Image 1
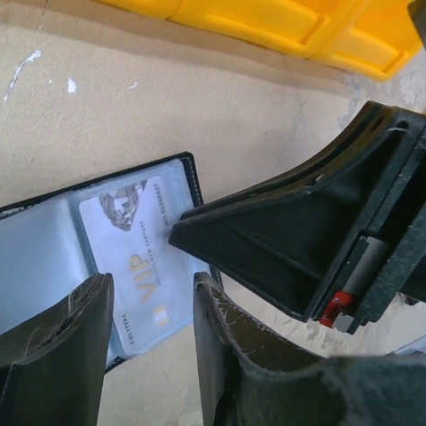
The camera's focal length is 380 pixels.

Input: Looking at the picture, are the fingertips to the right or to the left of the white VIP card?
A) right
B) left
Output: A) right
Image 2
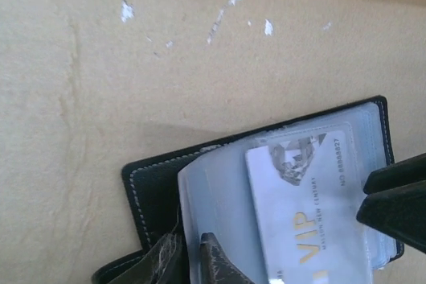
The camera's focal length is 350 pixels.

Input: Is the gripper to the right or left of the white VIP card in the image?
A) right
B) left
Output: B) left
